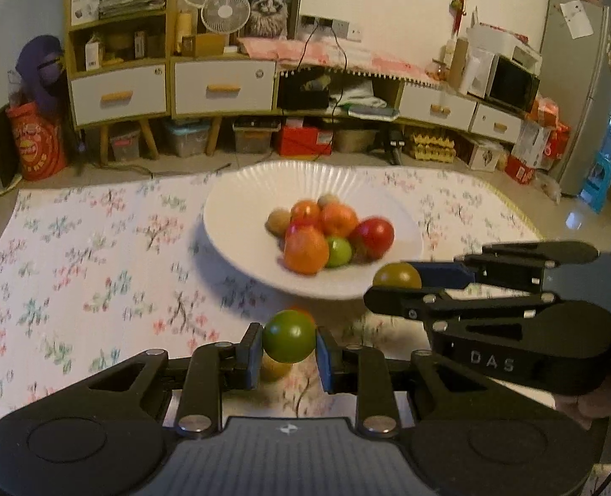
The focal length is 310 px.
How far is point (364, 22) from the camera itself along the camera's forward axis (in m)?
1.16

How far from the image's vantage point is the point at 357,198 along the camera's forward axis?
35.5 cm

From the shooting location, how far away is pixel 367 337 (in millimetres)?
242

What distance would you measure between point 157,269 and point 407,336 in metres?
0.23

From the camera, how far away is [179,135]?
42.10 inches

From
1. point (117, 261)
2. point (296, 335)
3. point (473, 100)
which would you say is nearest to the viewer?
point (296, 335)

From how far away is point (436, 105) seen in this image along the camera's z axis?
4.083 feet

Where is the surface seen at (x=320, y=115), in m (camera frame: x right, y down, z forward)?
(0.062, -0.521, 1.161)

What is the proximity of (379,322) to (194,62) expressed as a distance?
1.04 m

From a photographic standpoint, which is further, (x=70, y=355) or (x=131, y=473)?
(x=70, y=355)

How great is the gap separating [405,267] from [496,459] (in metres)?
0.15

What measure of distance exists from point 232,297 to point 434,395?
210 mm

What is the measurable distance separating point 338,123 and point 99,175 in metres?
0.97

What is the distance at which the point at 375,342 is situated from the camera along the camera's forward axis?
0.779ft

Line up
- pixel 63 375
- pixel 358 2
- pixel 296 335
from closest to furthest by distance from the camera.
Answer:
1. pixel 296 335
2. pixel 63 375
3. pixel 358 2

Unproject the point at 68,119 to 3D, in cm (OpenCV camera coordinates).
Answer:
(-97.3, -55.3, 94.5)

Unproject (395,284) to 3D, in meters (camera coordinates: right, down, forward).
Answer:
(0.053, 0.021, 0.178)

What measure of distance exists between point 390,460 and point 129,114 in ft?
3.94

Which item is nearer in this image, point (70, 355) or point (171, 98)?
point (70, 355)

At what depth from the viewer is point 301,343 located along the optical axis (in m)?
0.14

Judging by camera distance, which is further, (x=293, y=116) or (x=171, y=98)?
(x=293, y=116)

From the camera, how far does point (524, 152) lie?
4.872ft

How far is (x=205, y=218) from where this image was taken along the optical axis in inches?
10.22
